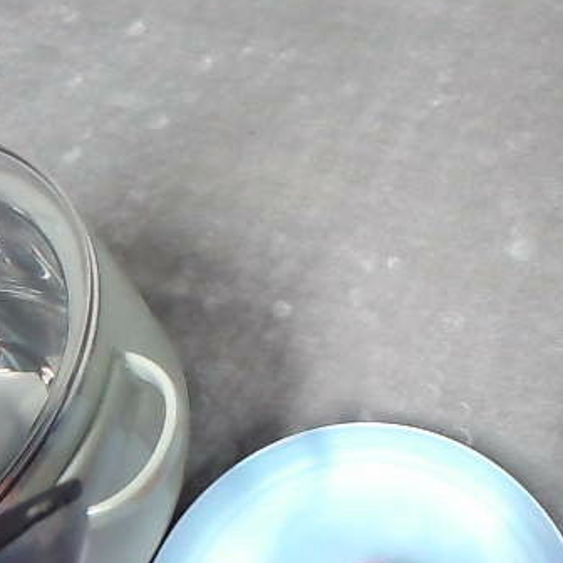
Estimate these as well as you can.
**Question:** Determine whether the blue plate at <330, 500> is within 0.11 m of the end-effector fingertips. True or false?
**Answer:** false

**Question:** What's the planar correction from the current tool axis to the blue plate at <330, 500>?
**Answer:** left: 0.011 m and down: 0.130 m

